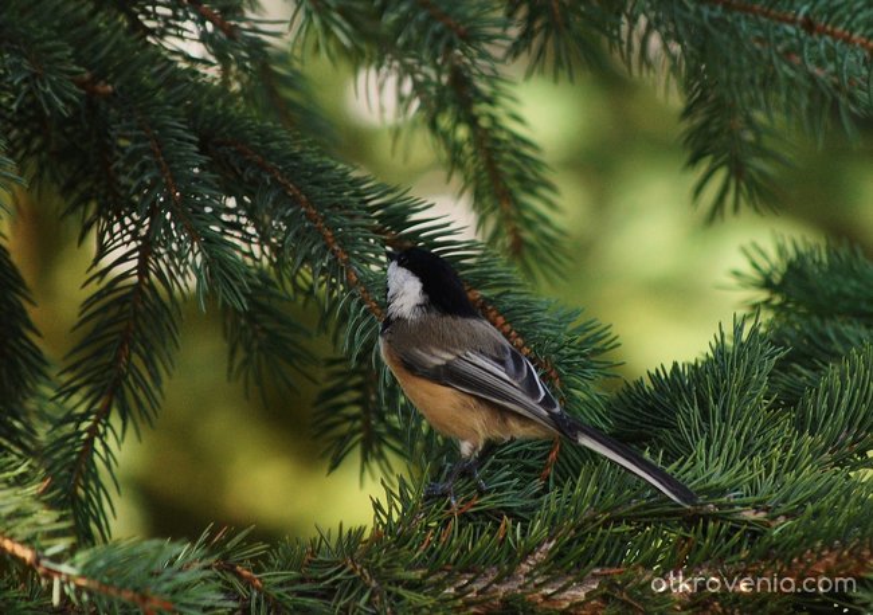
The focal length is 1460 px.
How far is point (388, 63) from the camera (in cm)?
55.7
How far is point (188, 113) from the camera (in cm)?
49.4
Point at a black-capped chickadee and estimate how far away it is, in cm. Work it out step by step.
Pixel: (477, 373)
Edges: (388, 301), (689, 505)
Size in pixels = √((689 − 388)² + (505 − 301)²) = 364 px
Physical size ≈ 12.3 cm
Distance from the camera = focal length × physical size ÷ size in pixels = 1460 × 12.3 ÷ 364 = 49.3 cm
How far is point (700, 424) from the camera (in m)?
0.431
